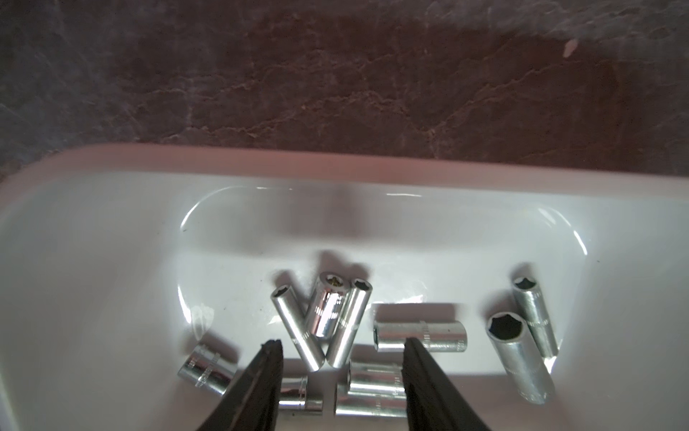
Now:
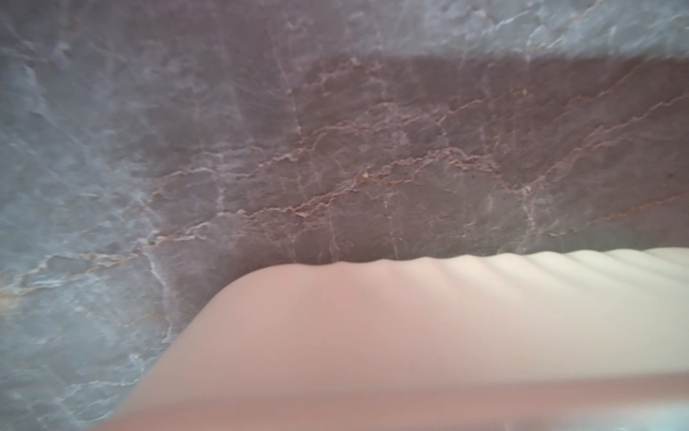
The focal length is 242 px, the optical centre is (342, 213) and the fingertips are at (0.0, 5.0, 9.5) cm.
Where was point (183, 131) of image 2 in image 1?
[165, 58]
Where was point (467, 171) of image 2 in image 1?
[383, 112]
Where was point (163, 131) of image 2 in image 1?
[149, 56]
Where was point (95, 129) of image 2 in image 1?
[98, 50]
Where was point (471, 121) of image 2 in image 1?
[385, 71]
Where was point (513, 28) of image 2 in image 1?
[414, 1]
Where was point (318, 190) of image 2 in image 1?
[266, 116]
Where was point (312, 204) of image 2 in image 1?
[261, 127]
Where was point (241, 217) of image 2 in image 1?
[205, 133]
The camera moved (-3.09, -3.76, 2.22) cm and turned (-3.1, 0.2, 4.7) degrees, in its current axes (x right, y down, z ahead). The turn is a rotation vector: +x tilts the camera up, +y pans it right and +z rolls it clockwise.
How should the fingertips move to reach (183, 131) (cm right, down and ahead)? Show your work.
Match in image 1: (165, 58)
Lens distortion: small, but non-square pixels can throw off triangulation
Depth ≈ 8.1 cm
Right of the camera = (x − centre x) × depth ÷ focal length = (183 − 342) × 8.1 ÷ 242 = -5.3 cm
Down from the camera = (y − centre y) × depth ÷ focal length = (131 − 213) × 8.1 ÷ 242 = -2.7 cm
From the fingertips = (right, down, depth) − fingertips = (-5.3, -2.7, 8.1) − (0.0, 5.0, 9.5) = (-5.3, -7.7, -1.4) cm
Would closing now pinch that exact spot? no
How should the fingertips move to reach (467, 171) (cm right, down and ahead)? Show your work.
Match in image 1: (383, 112)
Lens distortion: small
Without the rotation = (383, 112) rotated by (3.1, -0.2, -4.7) degrees = (374, 93)
Parallax in x = 374 − 467 = -93 px
Pixels from centre = 374 − 342 = 32 px
Depth = (focal length × move right − pixels from centre × move ahead) ÷ parallax = (242 × (-3.09) − 32 × 2.22) ÷ (-93) = (-747.78 − 71.04) ÷ (-93) = -818.82 ÷ (-93) = 8.8 cm
Right of the camera = (x − centre x) × depth ÷ focal length = (467 − 342) × 8.8 ÷ 242 = 4.5 cm
Down from the camera = (y − centre y) × depth ÷ focal length = (171 − 213) × 8.8 ÷ 242 = -1.5 cm
From the fingertips = (right, down, depth) − fingertips = (4.5, -1.5, 8.8) − (0.0, 5.0, 9.5) = (4.5, -6.5, -0.7) cm
Would closing now pinch that exact spot? no
